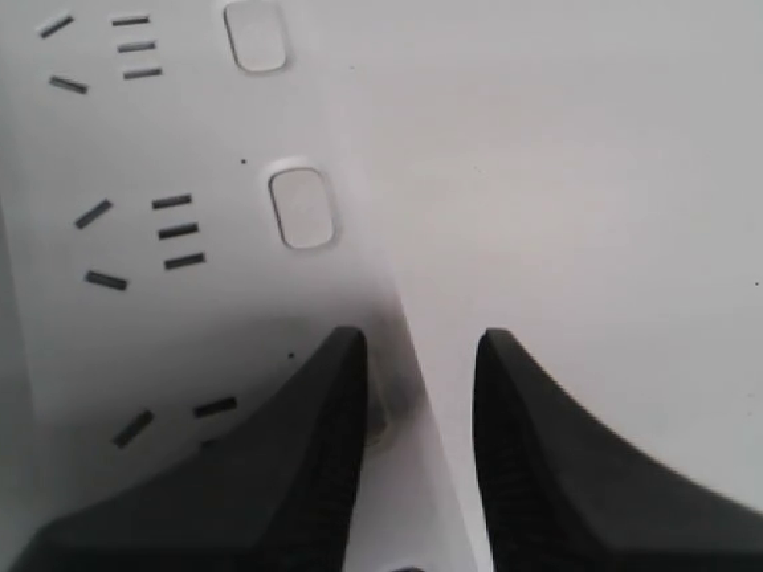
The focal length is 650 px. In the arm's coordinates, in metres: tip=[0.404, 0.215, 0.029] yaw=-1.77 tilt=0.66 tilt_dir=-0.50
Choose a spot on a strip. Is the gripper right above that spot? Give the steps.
Strip: pixel (137, 427)
Where the gripper would land: (400, 410)
Gap right in the picture ≈ -0.050 m
Gap up in the picture ≈ -0.004 m
Picture right, in the arm's axes = (cos(yaw), sin(yaw)) = (cos(-1.77), sin(-1.77)) = (-0.198, -0.980)
Picture up, in the arm's axes = (-sin(yaw), cos(yaw)) = (0.980, -0.198)
Move = gap right · picture right + gap up · picture up = -0.050 · (-0.198, -0.980) + (-0.004) · (0.980, -0.198) = (0.006, 0.050) m
New position = tip + move = (0.404, 0.215) + (0.006, 0.050) = (0.410, 0.265) m
Distance to move = √(0.006² + 0.050²) = 0.050 m
Lined up (within 0.02 m)? 0.050 ≥ 0.02, so no
